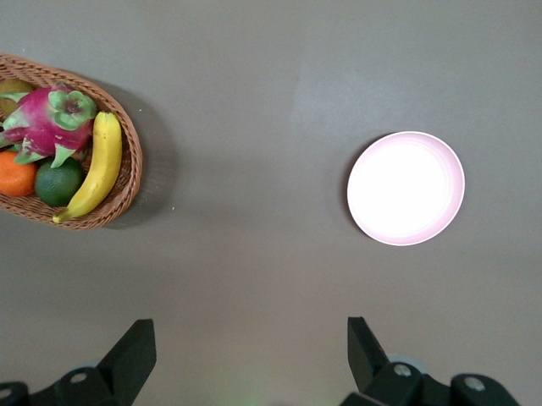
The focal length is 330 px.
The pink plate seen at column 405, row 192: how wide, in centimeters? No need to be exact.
The pink plate seen at column 405, row 192: about 20 centimeters.
